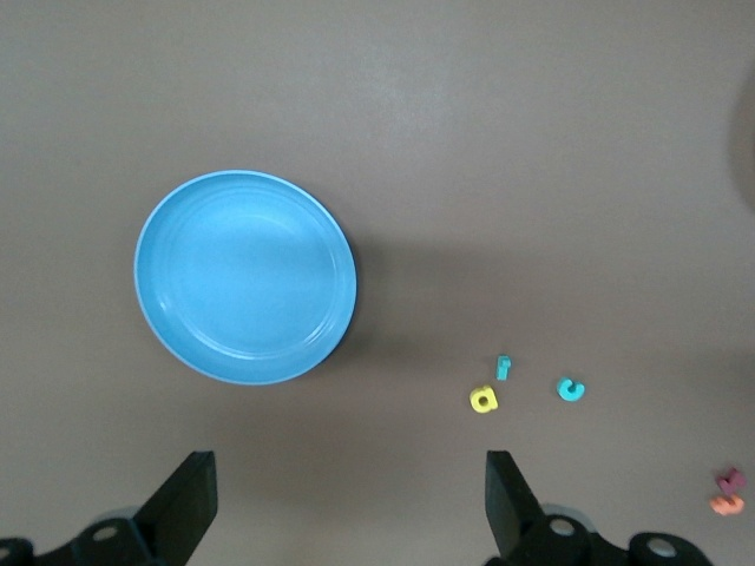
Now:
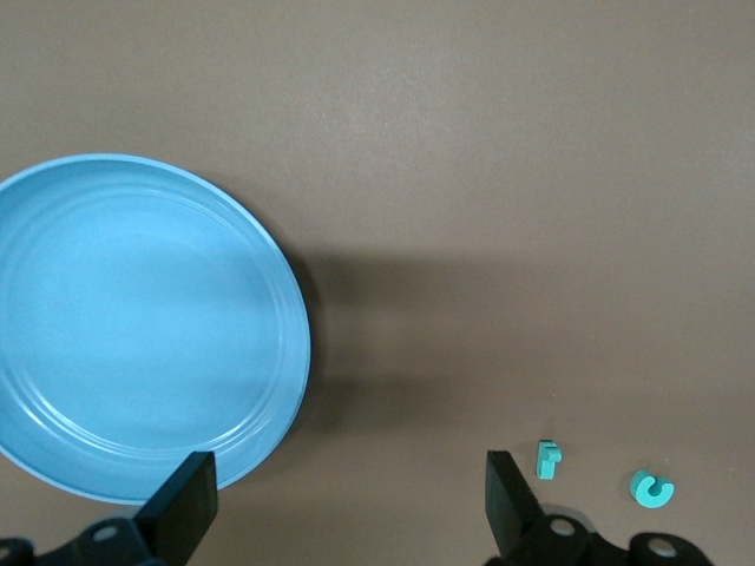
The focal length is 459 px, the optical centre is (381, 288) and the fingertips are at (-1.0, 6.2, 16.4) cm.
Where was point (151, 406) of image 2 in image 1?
[248, 326]
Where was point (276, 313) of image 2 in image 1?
[334, 275]
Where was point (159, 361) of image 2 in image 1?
[256, 300]
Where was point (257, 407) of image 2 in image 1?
[316, 331]
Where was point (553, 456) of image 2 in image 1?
[506, 363]
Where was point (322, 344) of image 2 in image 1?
[361, 295]
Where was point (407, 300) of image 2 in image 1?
[419, 267]
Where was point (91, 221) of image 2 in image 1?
[221, 209]
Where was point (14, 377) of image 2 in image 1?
[171, 303]
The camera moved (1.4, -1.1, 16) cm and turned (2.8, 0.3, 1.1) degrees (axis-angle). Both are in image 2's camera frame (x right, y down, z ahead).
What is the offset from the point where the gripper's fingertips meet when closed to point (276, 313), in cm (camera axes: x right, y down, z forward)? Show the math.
In image 1: (334, 275)
Lens distortion: small
Without the rotation = (334, 275) rotated by (-2.8, -0.3, -1.1) degrees = (332, 298)
Shift in x = 332 - 276 = 56 px
Pixels from centre = 332 - 381 = -49 px
Depth = (focal length * move right - pixels from centre * move ahead) / shift = (459 * 1.4 - (-49) * 16) / 56 = (642.6 - (-784)) / 56 = 1426.6 / 56 = 25.5 cm
Right of the camera = (x - centre x) * depth / focal length = (276 - 381) * 25.5 / 459 = -5.8 cm
Down from the camera = (y - centre y) * depth / focal length = (313 - 288) * 25.5 / 459 = 1.4 cm
Offset = (right, down, depth) - fingertips = (-5.8, 1.4, 25.5) - (-1.0, 6.2, 16.4) = (-4.8, -4.8, 9.1) cm
If I closed now, would that point be between the fingertips? no
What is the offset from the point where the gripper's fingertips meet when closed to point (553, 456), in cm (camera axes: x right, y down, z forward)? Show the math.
In image 1: (506, 363)
Lens distortion: small
Without the rotation = (506, 363) rotated by (-2.8, -0.3, -1.1) degrees = (506, 384)
Shift in y = 384 - 456 = -72 px
Pixels from centre = 384 - 288 = 96 px
Depth = (focal length * move down - pixels from centre * move ahead) / shift = (459 * (-1.1) - 96 * 16) / (-72) = (-504.9 - 1536) / (-72) = -2040.9 / (-72) = 28.3 cm
Right of the camera ≈ 10.8 cm
Down from the camera ≈ 10.5 cm
Offset = (right, down, depth) - fingertips = (10.8, 10.5, 28.3) - (-1.0, 6.2, 16.4) = (11.8, 4.3, 11.9) cm
If I closed now, would that point be between the fingertips? no
